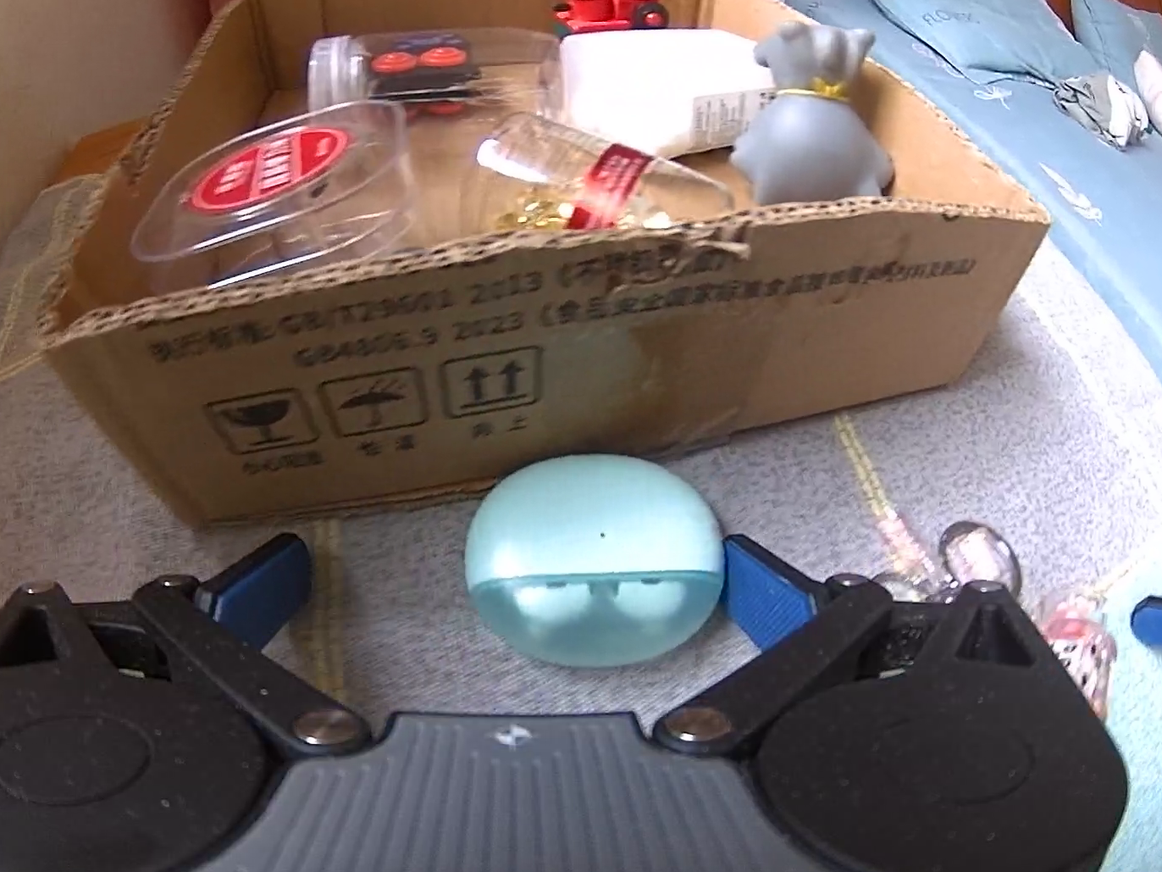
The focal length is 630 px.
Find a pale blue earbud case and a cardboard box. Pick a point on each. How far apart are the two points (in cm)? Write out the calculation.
Pale blue earbud case: at (591, 566), depth ≈ 12.2 cm
Cardboard box: at (434, 366), depth ≈ 12.1 cm
Offset across the image ≈ 5.0 cm
Depth offset = 12.2 − 12.1 = 0.1 cm
Total distance = √(offset across the image² + depth offset²) = √(5.0² + 0.1²) = 5.0 cm
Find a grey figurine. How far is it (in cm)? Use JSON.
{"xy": [807, 117], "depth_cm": 18.4}
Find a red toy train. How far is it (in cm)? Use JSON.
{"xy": [604, 4], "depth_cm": 25.3}
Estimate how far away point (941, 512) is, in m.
0.16
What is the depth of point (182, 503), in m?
0.14
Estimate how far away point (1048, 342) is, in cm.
20.2
